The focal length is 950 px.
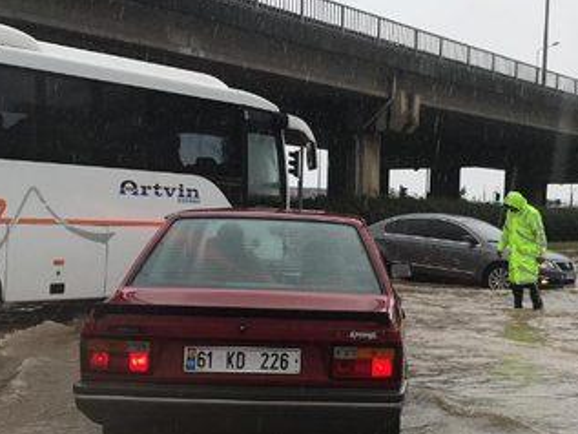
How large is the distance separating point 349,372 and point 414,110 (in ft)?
90.5

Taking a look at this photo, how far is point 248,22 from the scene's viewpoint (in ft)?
82.2

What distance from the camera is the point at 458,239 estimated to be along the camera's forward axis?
18664mm

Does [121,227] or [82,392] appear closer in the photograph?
[82,392]

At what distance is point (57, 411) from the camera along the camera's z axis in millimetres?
6735

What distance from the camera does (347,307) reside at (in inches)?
192

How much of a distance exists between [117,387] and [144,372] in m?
0.15

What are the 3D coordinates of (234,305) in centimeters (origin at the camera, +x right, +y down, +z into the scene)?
(-27, 45, 484)

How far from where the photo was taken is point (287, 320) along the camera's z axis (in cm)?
478

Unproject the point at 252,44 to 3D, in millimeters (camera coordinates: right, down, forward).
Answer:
(-912, -4453, 25449)

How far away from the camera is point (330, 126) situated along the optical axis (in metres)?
35.6

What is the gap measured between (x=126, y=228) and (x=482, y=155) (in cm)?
4305

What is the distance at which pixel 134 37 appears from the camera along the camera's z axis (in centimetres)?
2228

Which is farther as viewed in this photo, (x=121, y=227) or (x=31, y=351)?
(x=121, y=227)

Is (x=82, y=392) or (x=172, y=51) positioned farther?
(x=172, y=51)

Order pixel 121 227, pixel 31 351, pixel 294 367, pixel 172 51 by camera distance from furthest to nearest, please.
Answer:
pixel 172 51 → pixel 121 227 → pixel 31 351 → pixel 294 367

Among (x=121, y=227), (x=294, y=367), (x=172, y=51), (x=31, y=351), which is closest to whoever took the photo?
(x=294, y=367)

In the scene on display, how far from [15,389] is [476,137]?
3599 cm

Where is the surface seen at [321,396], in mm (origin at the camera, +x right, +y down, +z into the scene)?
(162, 899, 4725)

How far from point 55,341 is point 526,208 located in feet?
22.3

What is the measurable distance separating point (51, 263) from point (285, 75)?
16350 mm

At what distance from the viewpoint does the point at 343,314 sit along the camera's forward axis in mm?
4808

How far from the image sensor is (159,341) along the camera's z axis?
4832 mm
